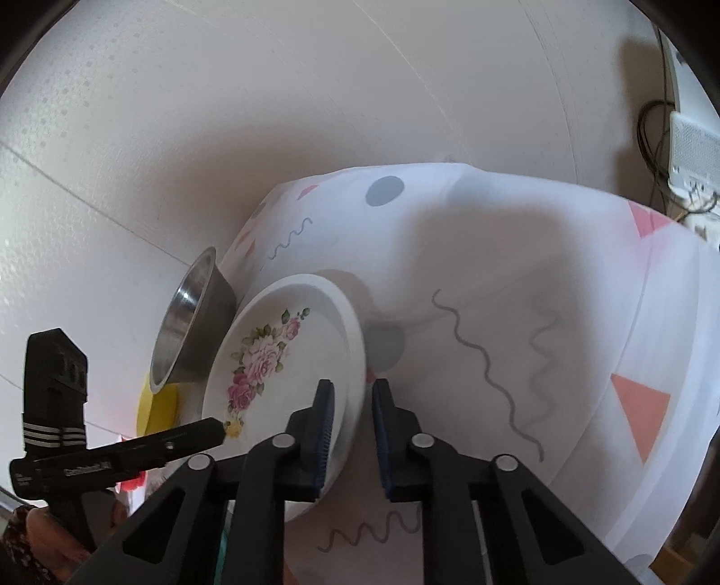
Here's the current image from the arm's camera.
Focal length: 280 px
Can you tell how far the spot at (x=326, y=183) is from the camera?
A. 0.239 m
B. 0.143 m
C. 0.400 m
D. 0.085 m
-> A.
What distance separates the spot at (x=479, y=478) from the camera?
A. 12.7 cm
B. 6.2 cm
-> B.
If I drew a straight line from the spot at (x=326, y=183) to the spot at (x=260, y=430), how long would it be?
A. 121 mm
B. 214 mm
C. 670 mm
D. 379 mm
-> B.
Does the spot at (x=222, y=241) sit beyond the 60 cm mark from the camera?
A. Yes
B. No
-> B.
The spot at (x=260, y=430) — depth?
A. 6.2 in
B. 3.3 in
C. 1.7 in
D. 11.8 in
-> A.
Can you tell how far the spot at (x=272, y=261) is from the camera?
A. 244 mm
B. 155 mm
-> A.
